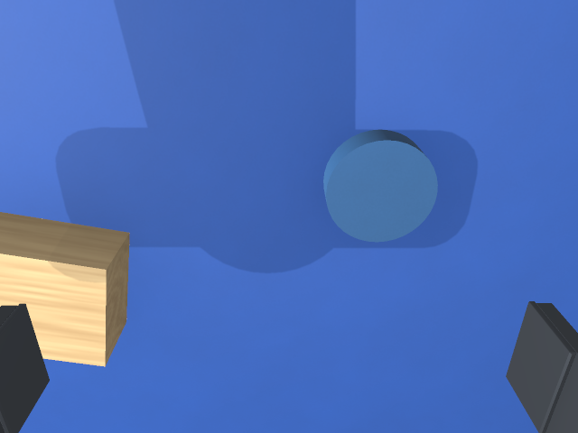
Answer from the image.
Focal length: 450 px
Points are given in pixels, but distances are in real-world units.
Distance, pixel [105, 337] to pixel [113, 286]? ~2.2 cm
How far does the camera sit from the cap at pixel [379, 186]? ~17.1 cm
How far away from the viewer does the block at pixel [21, 269] sit? ~16.9 cm
